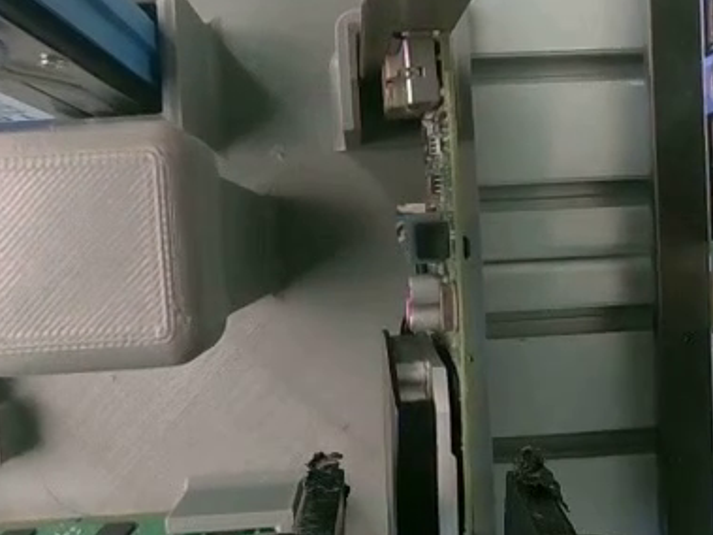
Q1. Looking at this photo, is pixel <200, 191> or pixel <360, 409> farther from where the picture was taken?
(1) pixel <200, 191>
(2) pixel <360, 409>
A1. (2)

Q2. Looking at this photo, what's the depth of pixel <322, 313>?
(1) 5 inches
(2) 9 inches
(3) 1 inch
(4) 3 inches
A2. (2)

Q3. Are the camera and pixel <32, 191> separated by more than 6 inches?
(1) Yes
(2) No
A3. (2)

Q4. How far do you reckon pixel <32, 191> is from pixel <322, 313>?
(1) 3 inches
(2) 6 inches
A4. (2)

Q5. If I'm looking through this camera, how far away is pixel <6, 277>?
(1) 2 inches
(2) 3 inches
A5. (2)

